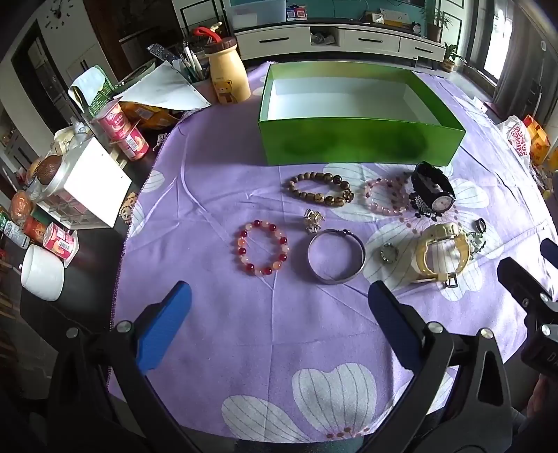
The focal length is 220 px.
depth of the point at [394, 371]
14.1 centimetres
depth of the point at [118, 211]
28.6 centimetres
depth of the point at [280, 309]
19.1 centimetres
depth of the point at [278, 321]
18.5 centimetres
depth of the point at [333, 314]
18.2 centimetres
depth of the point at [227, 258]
22.2 centimetres
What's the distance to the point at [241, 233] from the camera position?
23.1 centimetres
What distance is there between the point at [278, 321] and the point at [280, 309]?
1.2 centimetres
